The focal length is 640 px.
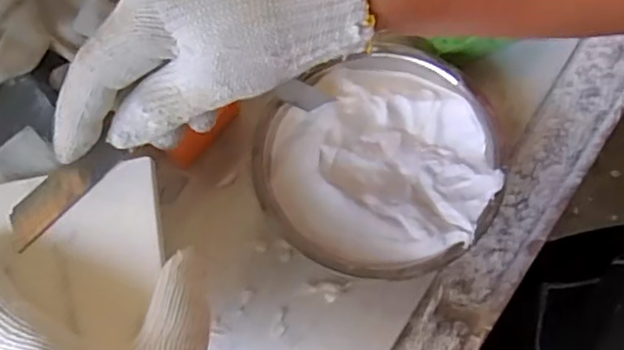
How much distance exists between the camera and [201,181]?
1.405ft

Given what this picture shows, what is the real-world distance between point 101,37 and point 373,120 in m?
0.19

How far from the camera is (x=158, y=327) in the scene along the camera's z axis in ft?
0.88

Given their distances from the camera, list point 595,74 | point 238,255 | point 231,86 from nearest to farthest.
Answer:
point 231,86, point 238,255, point 595,74

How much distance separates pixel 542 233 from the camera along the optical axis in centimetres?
42.5

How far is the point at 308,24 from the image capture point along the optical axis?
277mm

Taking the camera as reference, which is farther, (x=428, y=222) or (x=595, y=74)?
(x=595, y=74)

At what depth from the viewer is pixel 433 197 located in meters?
0.39

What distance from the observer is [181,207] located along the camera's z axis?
0.43m

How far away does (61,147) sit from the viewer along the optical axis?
295mm

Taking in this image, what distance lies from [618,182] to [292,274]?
1.13m

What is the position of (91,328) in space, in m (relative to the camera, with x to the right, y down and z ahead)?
(-0.097, 0.068, 0.283)

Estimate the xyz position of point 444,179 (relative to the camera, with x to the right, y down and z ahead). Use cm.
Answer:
(8.1, 0.3, 39.3)

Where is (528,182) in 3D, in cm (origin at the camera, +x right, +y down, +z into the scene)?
(14.5, 0.5, 43.1)

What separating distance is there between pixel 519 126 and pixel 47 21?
33.6 cm

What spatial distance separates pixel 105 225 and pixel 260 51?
0.11 meters

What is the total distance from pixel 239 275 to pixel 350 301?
2.87 inches

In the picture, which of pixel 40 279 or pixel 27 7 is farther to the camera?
pixel 27 7

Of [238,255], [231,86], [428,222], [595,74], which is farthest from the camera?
[595,74]

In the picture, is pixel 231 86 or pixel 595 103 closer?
pixel 231 86

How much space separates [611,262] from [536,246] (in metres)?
0.09

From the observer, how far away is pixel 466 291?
406 mm

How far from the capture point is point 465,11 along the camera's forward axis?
12.26 inches
